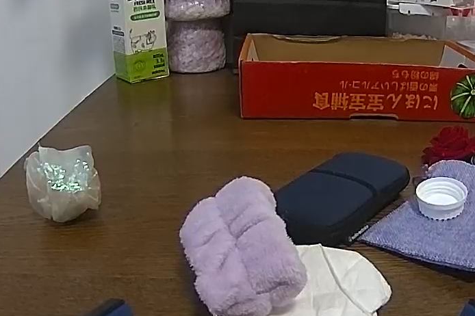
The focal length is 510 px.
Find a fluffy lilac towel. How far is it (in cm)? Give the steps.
Location: (244, 260)
Edge pixels: (195, 273), (286, 233)
Apparent size = √((286 − 195)² + (273 − 233)²) = 99 px
Physical size ≈ 5.2 cm
Depth = focal length × physical size / apparent size = 510 × 5.2 / 99 = 26.8 cm
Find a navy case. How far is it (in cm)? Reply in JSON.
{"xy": [332, 201], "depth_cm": 36.4}
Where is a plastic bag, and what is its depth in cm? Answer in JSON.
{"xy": [61, 180], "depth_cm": 35.3}
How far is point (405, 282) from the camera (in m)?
0.321
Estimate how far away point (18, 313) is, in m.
0.275
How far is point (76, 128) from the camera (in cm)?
59.1
